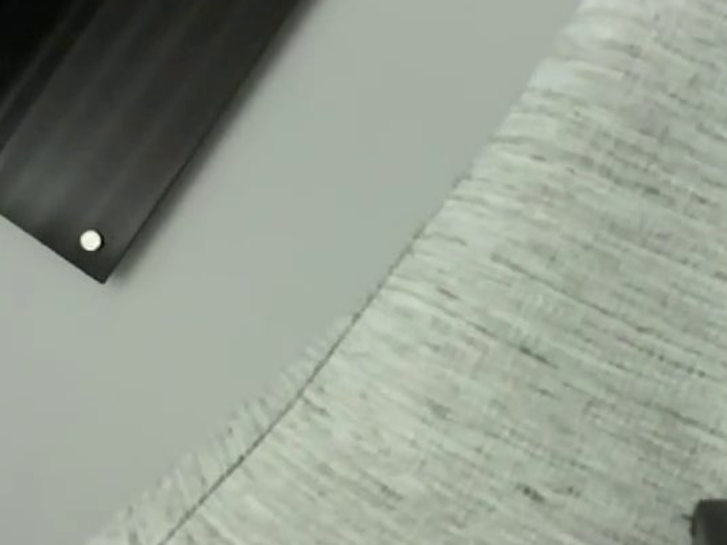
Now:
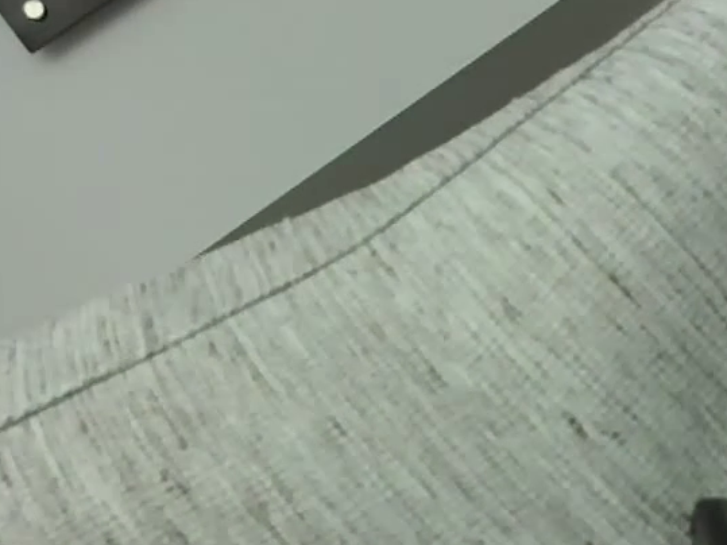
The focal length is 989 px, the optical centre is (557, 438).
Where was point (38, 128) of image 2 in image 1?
[137, 360]
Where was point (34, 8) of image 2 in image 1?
[91, 240]
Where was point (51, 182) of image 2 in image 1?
[167, 407]
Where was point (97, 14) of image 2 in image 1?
[143, 232]
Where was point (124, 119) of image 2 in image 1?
[212, 321]
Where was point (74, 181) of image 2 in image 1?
[187, 397]
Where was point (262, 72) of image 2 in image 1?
[324, 226]
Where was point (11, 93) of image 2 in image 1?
[102, 337]
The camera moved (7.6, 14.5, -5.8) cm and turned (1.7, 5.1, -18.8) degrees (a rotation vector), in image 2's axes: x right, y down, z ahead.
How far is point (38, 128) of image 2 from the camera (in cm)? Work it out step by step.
Same point in image 1: (137, 360)
Lens distortion: small
Without the rotation = (137, 360) rotated by (-1.7, -5.1, 18.8) degrees = (78, 236)
Shift in y = 236 - 128 = 108 px
Pixels from centre = 236 - 438 = -202 px
Depth = (focal length · move down - pixels from centre · move ahead) / shift = (989 · 14.5 - (-202) · (-5.8)) / 108 = (14340.5 - 1171.6) / 108 = 13168.9 / 108 = 121.9 cm
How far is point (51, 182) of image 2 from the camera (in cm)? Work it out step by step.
Same point in image 1: (167, 407)
Lens distortion: small
Without the rotation = (167, 407) rotated by (-1.7, -5.1, 18.8) degrees = (92, 292)
Shift in y = 292 - 182 = 110 px
Pixels from centre = 292 - 438 = -146 px
Depth = (focal length · move down - pixels from centre · move ahead) / shift = (989 · 14.5 - (-146) · (-5.8)) / 110 = (14340.5 - 846.8) / 110 = 13493.7 / 110 = 122.7 cm
